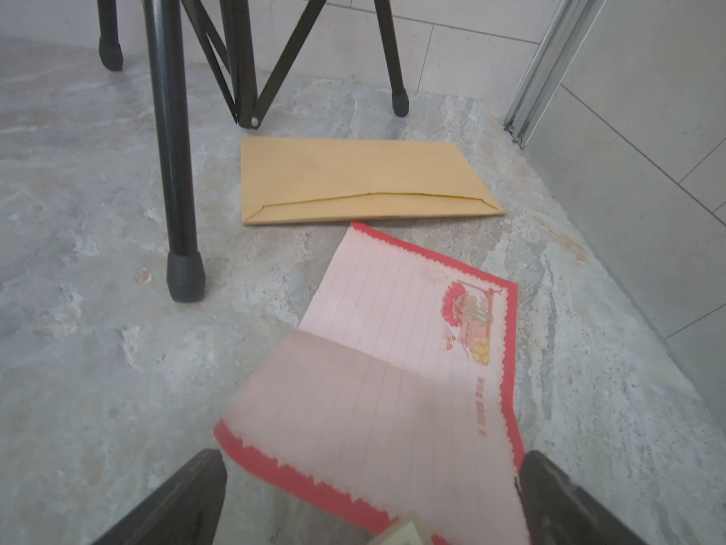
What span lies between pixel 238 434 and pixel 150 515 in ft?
0.239

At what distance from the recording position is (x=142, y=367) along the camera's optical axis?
5.91 inches

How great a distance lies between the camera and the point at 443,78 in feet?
1.414

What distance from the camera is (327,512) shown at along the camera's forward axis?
123mm

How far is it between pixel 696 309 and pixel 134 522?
1.109 ft

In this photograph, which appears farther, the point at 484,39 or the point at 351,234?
the point at 484,39

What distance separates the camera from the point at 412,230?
0.243 metres

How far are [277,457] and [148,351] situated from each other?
85 mm

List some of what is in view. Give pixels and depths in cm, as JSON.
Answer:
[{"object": "kraft envelope", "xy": [359, 175], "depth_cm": 27.3}, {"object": "pink sheet", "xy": [392, 378], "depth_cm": 16.3}]

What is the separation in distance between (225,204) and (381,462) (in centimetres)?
19.4

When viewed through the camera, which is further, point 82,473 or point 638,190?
point 638,190

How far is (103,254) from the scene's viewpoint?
0.189 meters

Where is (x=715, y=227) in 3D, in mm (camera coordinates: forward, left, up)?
(219, -254, 30)

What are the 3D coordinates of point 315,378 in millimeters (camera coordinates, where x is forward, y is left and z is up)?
(156, 25, -52)

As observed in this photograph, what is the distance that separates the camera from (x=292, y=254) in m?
0.209

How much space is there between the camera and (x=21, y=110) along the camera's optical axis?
26.6cm

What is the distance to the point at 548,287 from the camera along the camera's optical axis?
0.232 meters

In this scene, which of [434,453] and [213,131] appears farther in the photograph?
[213,131]
